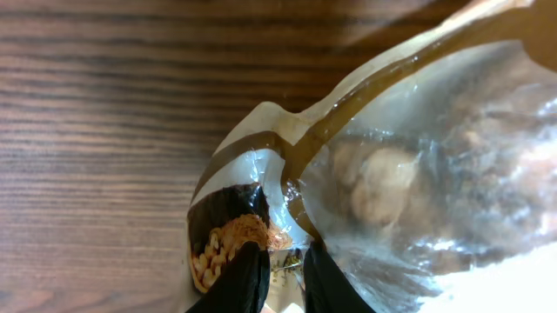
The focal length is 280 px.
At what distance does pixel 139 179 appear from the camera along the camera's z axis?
0.093 m

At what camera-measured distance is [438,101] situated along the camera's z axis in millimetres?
66

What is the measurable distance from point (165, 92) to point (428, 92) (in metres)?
0.065

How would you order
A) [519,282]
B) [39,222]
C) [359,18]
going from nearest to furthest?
1. [359,18]
2. [519,282]
3. [39,222]

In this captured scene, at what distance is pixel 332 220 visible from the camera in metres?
0.079

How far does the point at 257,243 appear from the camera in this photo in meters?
0.088

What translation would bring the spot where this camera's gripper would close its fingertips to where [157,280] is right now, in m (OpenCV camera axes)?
(-0.057, 0.025, 0.038)

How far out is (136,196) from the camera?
9.7 centimetres

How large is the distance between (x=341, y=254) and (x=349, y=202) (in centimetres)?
1.7

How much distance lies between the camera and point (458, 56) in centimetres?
6.2

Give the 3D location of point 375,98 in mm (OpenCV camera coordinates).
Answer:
(23, -14, 67)

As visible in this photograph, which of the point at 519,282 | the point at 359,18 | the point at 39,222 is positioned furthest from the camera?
the point at 39,222

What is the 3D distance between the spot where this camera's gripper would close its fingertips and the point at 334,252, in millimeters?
23

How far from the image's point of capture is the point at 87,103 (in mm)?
76

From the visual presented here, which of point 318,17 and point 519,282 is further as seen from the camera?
point 519,282

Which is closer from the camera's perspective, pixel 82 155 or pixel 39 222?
pixel 82 155

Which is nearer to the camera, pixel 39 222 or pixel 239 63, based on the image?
pixel 239 63

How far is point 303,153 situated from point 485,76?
4.5 cm

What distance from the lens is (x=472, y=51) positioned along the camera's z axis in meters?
0.061

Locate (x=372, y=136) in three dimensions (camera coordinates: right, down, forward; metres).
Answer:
(0.024, -0.005, 0.071)

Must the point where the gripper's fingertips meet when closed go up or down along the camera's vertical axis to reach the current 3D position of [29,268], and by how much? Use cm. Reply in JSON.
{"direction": "down", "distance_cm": 1.8}

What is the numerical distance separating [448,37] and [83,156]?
0.344 feet

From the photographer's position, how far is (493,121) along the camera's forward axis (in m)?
0.066

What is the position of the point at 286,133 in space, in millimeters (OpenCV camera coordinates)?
(2, -6, 73)

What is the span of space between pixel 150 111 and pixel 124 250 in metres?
0.073

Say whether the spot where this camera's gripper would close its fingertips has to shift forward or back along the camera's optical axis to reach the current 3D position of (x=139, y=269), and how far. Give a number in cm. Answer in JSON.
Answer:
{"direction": "forward", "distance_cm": 3.3}

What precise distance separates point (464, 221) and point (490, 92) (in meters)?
0.034
